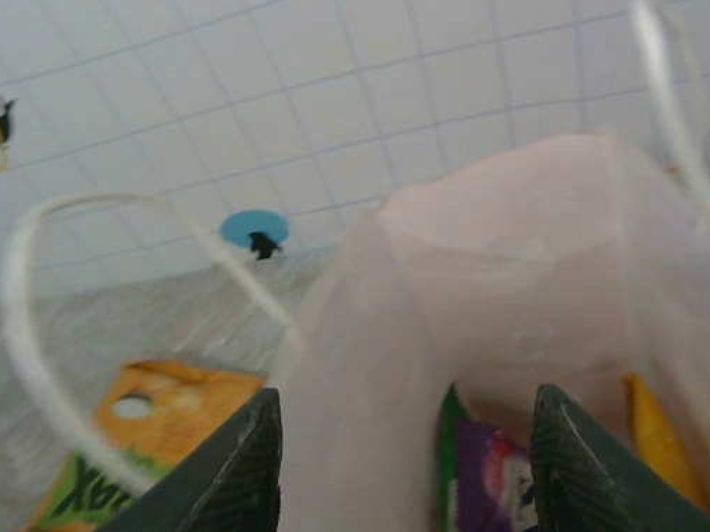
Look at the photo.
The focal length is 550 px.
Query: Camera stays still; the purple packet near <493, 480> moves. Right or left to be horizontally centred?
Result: Left.
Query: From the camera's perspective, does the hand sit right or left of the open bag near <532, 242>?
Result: Left.
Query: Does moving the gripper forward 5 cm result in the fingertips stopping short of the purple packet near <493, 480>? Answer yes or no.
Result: Yes.
